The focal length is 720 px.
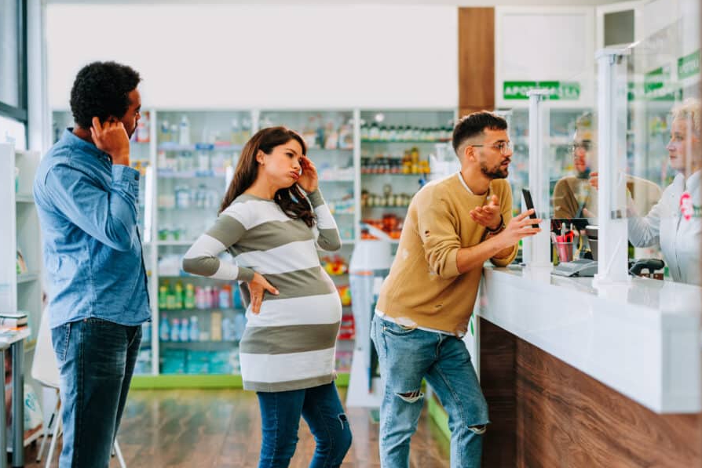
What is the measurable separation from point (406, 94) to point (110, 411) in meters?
5.01

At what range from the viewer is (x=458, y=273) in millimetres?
2455

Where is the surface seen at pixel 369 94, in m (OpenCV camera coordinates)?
(0.17, -1.27, 6.54)

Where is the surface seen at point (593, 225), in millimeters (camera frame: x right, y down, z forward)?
(910, -32, 2687)

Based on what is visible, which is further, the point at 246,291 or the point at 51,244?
the point at 246,291

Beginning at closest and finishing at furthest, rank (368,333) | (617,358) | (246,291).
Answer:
(617,358)
(246,291)
(368,333)

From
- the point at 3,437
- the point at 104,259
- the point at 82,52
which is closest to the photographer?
the point at 104,259

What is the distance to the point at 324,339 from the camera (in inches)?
94.0

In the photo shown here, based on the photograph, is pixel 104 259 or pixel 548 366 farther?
pixel 548 366

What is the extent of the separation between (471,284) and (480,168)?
43 cm

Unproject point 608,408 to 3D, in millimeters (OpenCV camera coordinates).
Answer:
(763, 516, 2108)

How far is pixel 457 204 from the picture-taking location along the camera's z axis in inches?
102

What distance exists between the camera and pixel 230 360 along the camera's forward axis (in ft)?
21.4

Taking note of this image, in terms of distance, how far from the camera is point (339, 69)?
653 cm

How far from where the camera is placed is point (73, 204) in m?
1.92

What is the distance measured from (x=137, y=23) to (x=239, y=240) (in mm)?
4777

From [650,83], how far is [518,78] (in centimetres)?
421

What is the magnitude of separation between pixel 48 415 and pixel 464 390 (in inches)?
125

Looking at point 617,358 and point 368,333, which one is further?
point 368,333

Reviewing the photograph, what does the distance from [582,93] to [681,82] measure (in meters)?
0.84

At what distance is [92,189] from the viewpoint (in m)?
1.96

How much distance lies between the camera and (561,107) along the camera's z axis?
3488mm

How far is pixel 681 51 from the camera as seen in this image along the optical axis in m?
2.34
